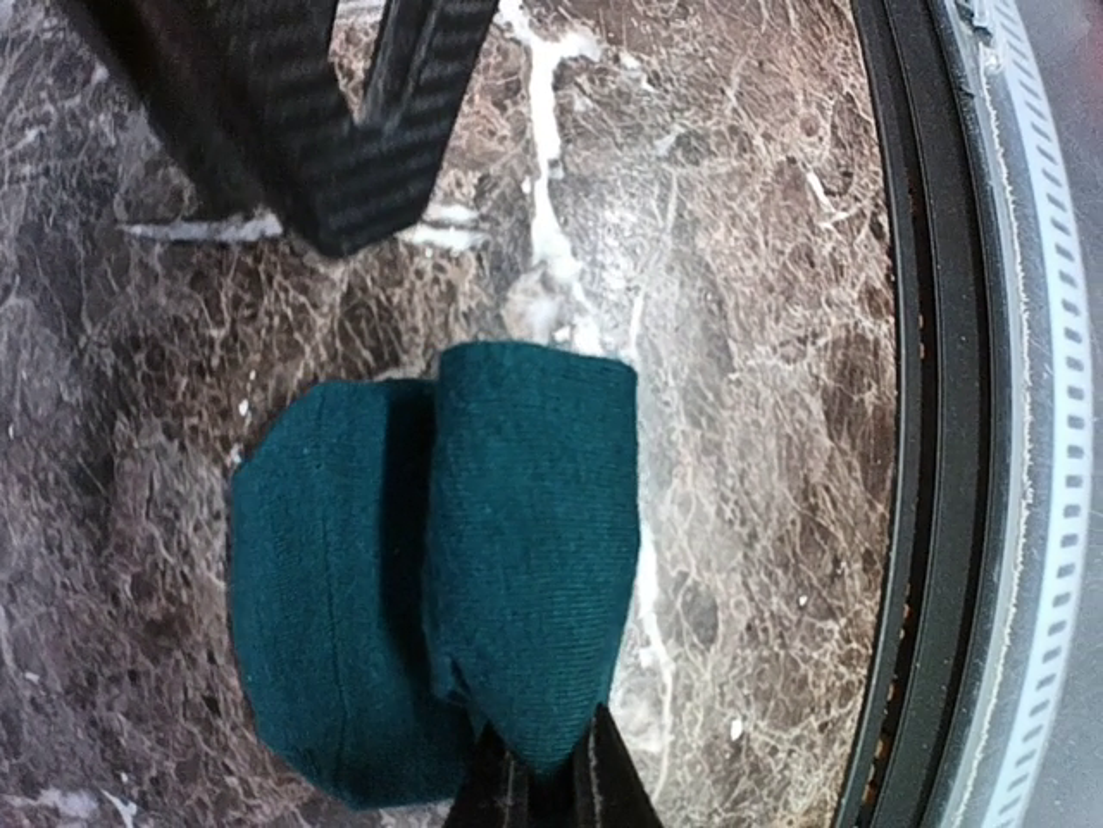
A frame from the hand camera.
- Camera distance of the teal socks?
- about 7.8 centimeters
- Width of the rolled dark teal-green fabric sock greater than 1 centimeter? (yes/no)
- yes
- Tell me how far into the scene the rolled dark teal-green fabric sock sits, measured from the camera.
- about 7.7 centimeters
